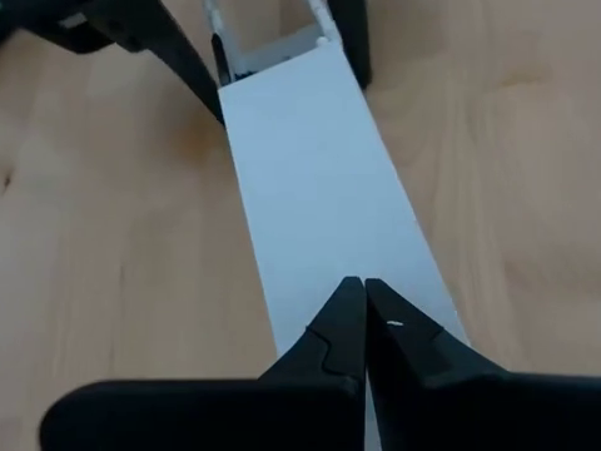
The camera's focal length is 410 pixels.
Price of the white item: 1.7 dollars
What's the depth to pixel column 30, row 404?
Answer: approx. 0.196 metres
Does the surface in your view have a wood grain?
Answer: Yes, the surface shows a light wood grain.
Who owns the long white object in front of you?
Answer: I can't tell from the photo.
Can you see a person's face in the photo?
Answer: No, there's no face in view.
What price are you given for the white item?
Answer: The price given for the white item is 1.7 dollars.
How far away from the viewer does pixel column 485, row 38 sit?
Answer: approx. 0.197 metres
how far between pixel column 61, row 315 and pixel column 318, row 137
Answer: approx. 0.162 metres
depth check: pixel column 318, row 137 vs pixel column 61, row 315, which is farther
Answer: pixel column 61, row 315
